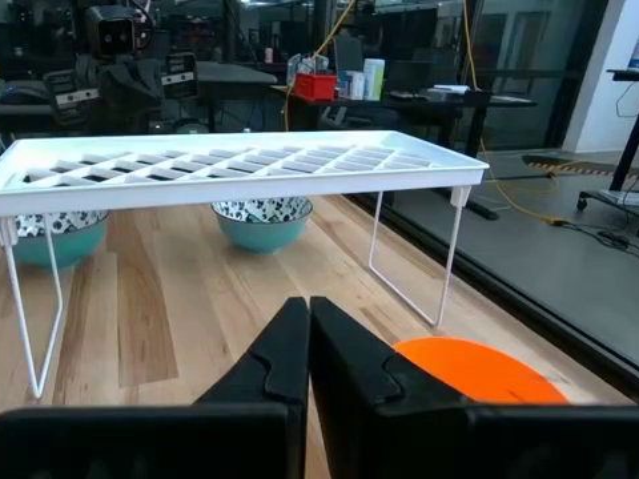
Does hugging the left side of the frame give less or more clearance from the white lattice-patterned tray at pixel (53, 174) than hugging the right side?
Less.
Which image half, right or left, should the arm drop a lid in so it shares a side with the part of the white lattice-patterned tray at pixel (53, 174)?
Left.
